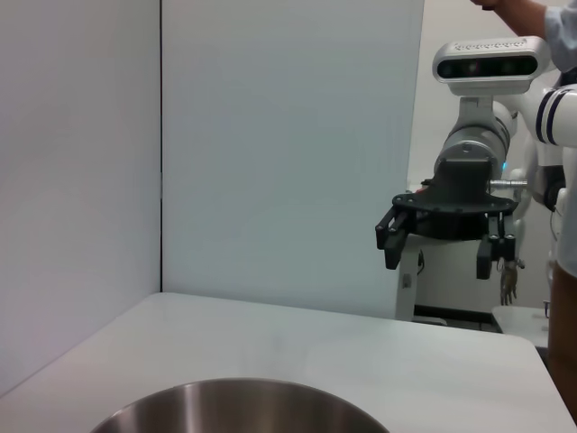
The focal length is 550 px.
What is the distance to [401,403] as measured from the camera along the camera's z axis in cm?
60.3

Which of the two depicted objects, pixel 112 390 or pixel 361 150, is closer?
pixel 112 390

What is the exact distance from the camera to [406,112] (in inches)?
30.71

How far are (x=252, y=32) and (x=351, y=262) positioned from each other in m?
0.373

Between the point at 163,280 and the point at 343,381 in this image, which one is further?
the point at 163,280

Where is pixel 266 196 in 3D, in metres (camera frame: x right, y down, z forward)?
(-0.025, -0.035, 0.855)

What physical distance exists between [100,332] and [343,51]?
516 millimetres

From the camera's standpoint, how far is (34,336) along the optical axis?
62.2cm

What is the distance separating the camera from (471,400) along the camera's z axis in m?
0.615

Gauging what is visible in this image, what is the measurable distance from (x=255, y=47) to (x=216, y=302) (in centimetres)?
40.0

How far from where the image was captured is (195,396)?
43.2 cm

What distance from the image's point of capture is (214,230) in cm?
88.8

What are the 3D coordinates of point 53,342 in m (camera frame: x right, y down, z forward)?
(-0.272, 0.147, 0.659)

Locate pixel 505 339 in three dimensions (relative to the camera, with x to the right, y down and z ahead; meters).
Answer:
(0.315, 0.171, 0.783)

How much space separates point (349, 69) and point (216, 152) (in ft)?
0.780

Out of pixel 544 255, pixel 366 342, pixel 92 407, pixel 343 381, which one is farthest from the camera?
pixel 544 255

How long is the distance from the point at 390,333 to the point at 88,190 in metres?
0.455

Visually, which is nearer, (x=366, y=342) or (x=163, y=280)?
(x=366, y=342)

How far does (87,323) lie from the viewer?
2.387ft

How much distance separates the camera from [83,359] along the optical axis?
2.212 ft

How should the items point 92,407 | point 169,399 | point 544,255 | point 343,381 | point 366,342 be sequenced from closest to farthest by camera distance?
point 169,399 → point 92,407 → point 343,381 → point 366,342 → point 544,255

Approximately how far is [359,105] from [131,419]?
0.547 metres

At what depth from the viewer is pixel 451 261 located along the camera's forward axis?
2580mm
